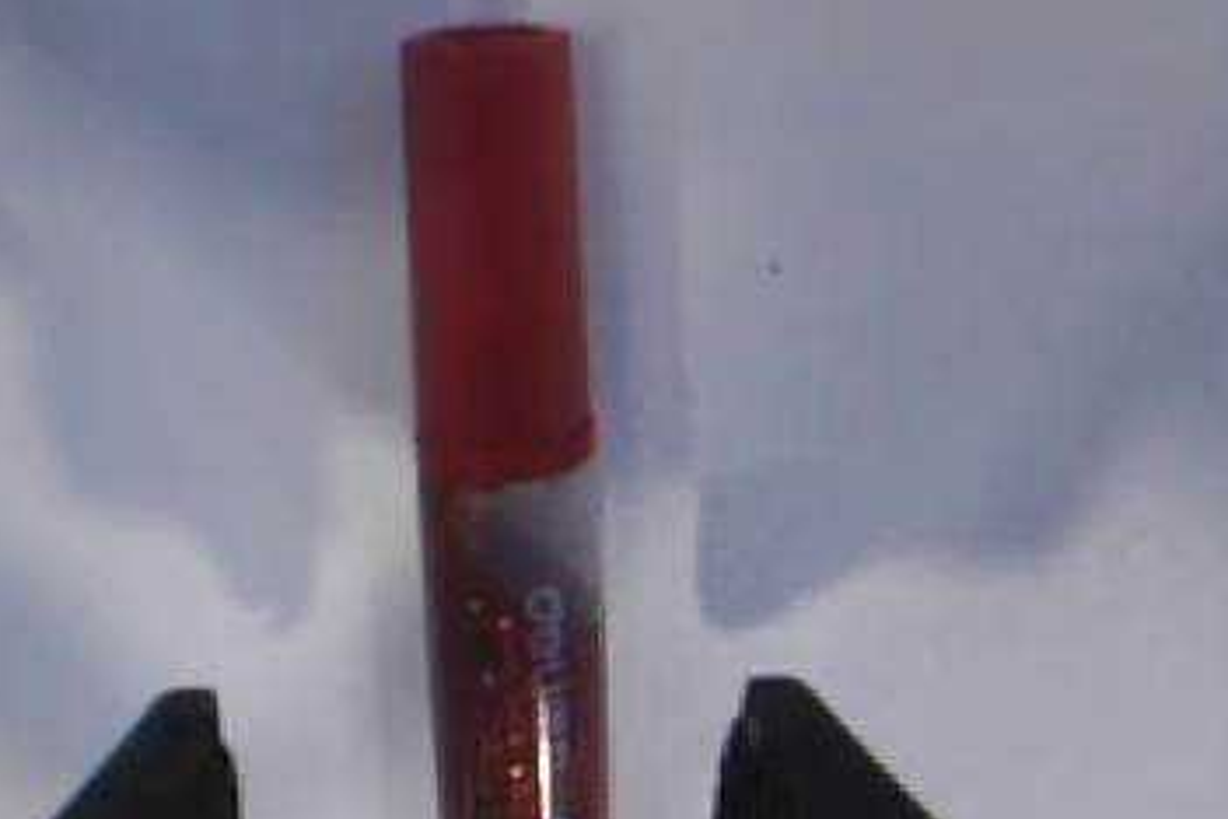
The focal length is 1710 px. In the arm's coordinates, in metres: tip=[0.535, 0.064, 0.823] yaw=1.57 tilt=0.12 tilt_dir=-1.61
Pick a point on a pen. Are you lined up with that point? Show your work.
Pen: at (509, 652)
Spot straight below the gripper: (484, 629)
Gap right in the image ≈ 0.002 m
Gap up in the image ≈ -0.002 m
Image right, in the arm's axes = (cos(yaw), sin(yaw)) = (cos(1.57), sin(1.57)) = (0.001, 1.000)
Image up, in the arm's axes = (-sin(yaw), cos(yaw)) = (-1.000, 0.001)
Move = gap right * image right + gap up * image up = 0.002 * (0.001, 1.000) + (-0.002) * (-1.000, 0.001) = (0.002, 0.002) m
New position = tip + move = (0.535, 0.064) + (0.002, 0.002) = (0.537, 0.066) m
Length of the move = sqrt(0.002^2 + 0.002^2) = 0.003 m
Lined up (within 0.02 m)? 0.003 < 0.02, so yes
